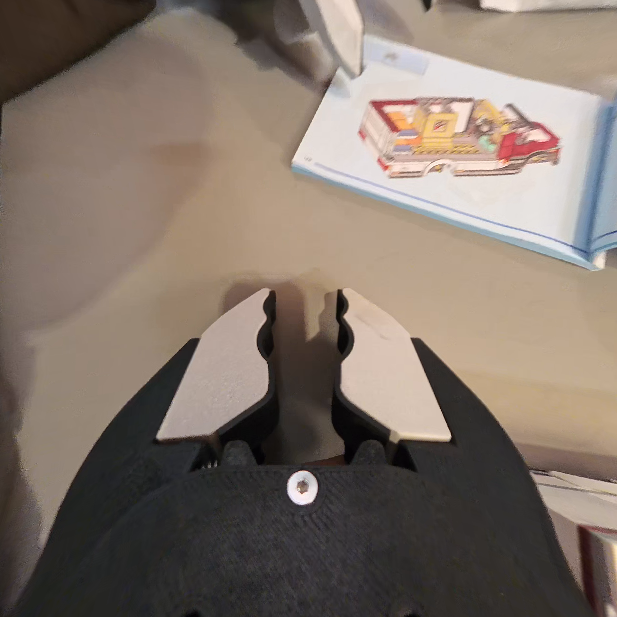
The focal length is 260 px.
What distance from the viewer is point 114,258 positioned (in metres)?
0.160

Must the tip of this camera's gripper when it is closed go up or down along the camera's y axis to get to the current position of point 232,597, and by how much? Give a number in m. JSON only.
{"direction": "down", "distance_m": 0.051}

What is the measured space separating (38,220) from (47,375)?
0.100 m

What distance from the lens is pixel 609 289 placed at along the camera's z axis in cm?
15.4

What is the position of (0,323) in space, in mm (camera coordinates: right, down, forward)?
(-179, 9, 151)

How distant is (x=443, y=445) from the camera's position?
0.061 metres

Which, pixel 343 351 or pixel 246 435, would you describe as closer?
pixel 246 435

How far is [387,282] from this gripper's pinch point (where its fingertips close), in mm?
50

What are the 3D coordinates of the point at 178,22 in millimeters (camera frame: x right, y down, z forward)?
(-102, -224, 203)

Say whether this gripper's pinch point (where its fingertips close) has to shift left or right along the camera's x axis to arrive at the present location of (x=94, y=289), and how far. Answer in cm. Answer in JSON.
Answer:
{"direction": "left", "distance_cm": 12.7}

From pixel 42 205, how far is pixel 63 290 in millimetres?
63

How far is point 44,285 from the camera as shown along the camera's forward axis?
0.511ft

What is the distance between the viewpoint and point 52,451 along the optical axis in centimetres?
13.5

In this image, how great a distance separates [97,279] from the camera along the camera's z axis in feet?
0.515

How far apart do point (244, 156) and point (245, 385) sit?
16.3 centimetres

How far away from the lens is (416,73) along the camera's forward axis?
187 mm

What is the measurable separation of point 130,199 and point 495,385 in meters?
0.248

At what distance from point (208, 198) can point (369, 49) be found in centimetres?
16.5

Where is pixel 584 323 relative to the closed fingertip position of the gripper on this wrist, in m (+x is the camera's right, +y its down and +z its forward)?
(0.160, 0.017, 0.005)

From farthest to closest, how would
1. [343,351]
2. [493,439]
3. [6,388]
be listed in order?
[6,388] > [343,351] > [493,439]

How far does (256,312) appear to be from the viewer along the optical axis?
0.352ft

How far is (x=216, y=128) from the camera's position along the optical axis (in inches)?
7.14

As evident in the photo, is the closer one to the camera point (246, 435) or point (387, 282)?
point (246, 435)

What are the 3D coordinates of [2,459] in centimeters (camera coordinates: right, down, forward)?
(-15.9, 7.8, 13.4)

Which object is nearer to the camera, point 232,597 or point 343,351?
point 232,597

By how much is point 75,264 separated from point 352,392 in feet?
0.605

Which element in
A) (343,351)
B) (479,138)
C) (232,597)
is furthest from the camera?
(479,138)
